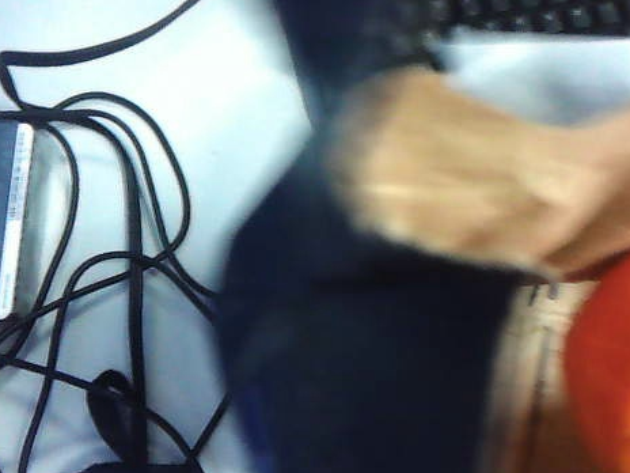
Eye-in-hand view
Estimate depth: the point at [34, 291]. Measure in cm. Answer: Looks like 35.2 centimeters.
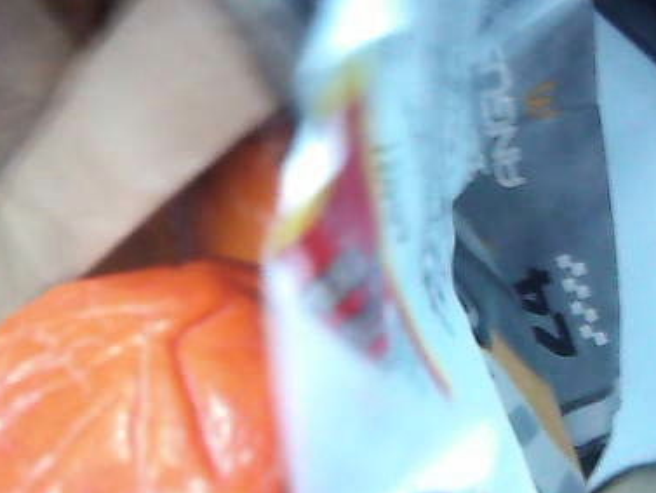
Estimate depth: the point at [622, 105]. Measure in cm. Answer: Looks like 36.8 centimeters.
